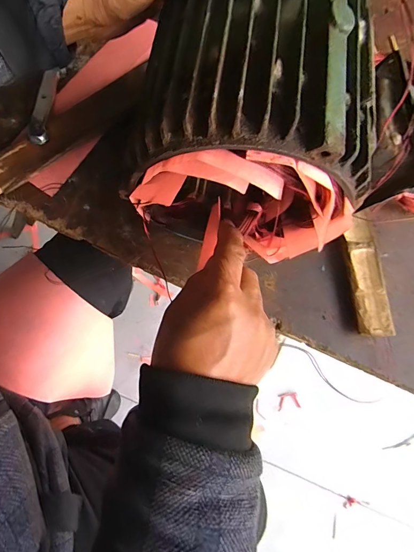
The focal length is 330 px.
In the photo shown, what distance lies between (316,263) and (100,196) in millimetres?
247

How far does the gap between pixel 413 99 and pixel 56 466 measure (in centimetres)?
49.8

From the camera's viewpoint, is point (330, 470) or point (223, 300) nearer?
point (223, 300)

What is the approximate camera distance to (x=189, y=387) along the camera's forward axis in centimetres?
22.5

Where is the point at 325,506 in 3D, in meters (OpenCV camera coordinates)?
(0.274, 0.575, 0.960)

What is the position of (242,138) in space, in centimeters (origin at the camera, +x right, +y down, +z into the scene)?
(1.7, -8.0, 19.0)

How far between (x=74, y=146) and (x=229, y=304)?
0.26 m

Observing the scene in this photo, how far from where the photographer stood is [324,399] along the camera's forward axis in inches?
39.03

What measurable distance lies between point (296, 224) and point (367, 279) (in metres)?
0.12

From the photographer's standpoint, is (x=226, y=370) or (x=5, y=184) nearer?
(x=226, y=370)

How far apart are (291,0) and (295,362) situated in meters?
0.87

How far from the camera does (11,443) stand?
0.22 meters

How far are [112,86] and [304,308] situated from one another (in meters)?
0.33

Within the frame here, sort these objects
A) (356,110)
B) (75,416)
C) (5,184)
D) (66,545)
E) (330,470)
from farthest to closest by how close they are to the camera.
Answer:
(330,470) > (75,416) > (66,545) > (5,184) > (356,110)

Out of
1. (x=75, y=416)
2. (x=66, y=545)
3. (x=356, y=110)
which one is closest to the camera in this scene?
(x=356, y=110)

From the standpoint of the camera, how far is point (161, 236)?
0.35 m

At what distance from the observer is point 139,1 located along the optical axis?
0.803 feet

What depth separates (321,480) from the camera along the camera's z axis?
0.97m

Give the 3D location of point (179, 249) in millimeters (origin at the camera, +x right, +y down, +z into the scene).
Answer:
(-36, -32, 354)

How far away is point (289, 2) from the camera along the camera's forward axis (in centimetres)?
22.0

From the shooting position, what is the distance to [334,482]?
982 mm

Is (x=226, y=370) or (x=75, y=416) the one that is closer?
(x=226, y=370)

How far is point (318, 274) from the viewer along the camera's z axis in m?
0.38
